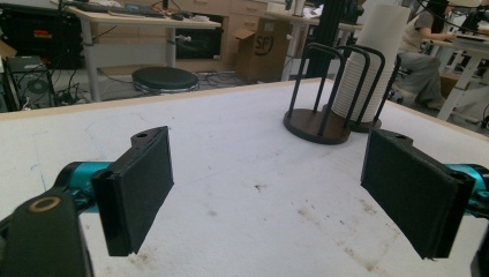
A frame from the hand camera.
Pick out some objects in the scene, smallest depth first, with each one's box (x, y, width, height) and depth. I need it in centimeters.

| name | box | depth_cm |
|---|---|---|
| white desk | [0, 82, 489, 195] | 24.8 |
| black wire cup holder | [283, 43, 117, 101] | 36.3 |
| stack of paper cups | [332, 5, 77, 117] | 38.1 |
| black round stool | [131, 67, 69, 28] | 114.8 |
| white desk | [67, 7, 153, 95] | 161.2 |
| white desk | [265, 12, 97, 69] | 231.9 |
| cardboard box | [233, 18, 58, 64] | 271.3 |
| cardboard box | [441, 73, 30, 25] | 291.5 |
| wooden drawer cabinet | [228, 14, 31, 19] | 301.4 |

